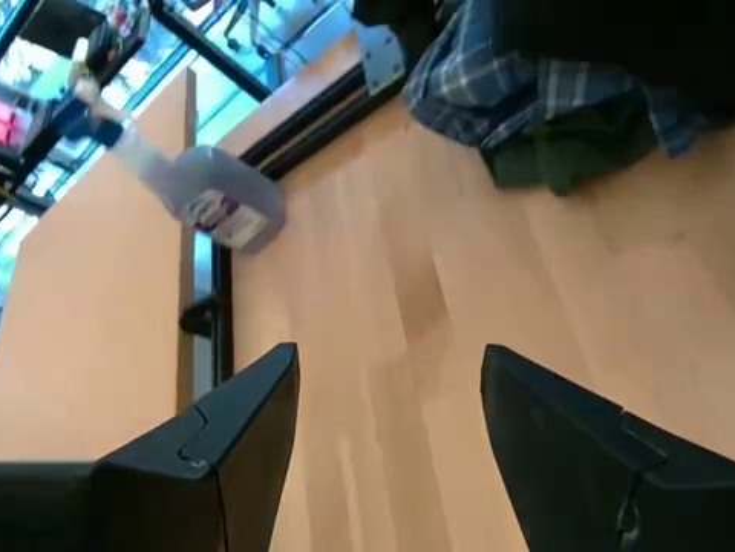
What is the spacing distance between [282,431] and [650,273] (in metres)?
0.350

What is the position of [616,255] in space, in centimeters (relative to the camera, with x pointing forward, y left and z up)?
(37.7, -18.3, 1.5)

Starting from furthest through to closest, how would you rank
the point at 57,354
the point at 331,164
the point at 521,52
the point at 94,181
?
1. the point at 94,181
2. the point at 57,354
3. the point at 331,164
4. the point at 521,52

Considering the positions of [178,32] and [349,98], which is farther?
[178,32]

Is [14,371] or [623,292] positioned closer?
[623,292]

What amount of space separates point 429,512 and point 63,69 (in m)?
2.007

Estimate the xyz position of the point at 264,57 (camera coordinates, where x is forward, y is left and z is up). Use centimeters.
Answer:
(217.0, 46.0, 96.4)

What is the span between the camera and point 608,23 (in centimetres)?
30.8

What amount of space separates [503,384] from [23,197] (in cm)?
242.0

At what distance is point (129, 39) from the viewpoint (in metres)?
1.464

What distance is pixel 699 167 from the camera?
0.365 metres

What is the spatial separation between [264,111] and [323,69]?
0.388ft

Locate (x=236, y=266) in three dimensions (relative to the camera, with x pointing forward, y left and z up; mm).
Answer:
(661, 178, 13)

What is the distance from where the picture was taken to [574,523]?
73mm

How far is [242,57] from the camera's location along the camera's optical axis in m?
2.132

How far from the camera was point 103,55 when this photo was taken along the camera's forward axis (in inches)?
60.23

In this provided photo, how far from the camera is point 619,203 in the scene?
38.9 cm

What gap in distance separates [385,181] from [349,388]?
225 millimetres

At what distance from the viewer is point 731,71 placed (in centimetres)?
31.8

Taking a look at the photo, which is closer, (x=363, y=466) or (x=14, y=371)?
(x=363, y=466)

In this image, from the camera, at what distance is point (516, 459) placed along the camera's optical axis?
3.62 inches

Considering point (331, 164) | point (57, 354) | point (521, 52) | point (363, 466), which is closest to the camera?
point (521, 52)
